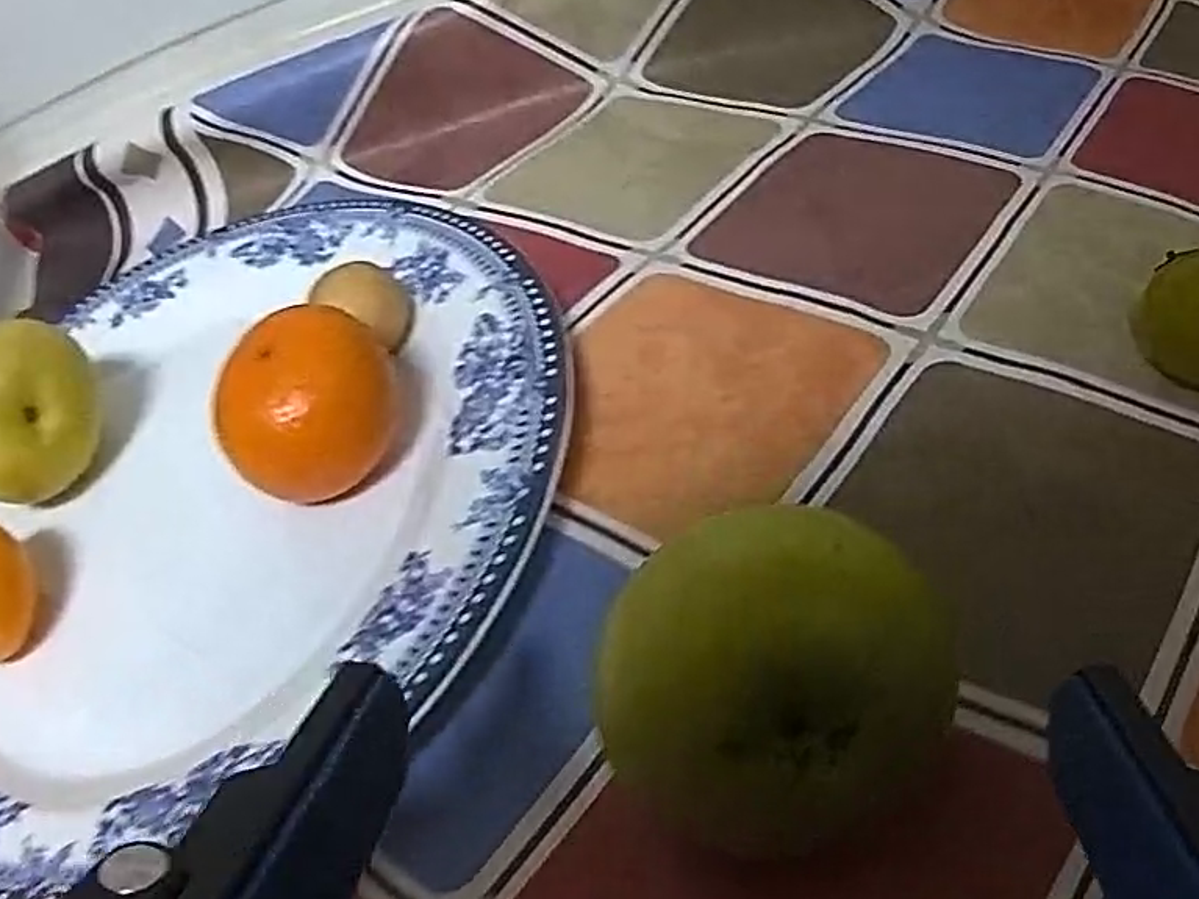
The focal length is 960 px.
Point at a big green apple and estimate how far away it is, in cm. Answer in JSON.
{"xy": [774, 680], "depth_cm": 11.0}
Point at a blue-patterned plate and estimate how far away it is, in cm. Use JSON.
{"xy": [486, 562], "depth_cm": 16.5}
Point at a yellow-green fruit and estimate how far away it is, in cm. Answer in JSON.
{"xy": [16, 410], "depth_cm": 19.0}
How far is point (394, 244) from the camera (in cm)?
24.9
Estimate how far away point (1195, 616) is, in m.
0.148
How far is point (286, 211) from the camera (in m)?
0.271
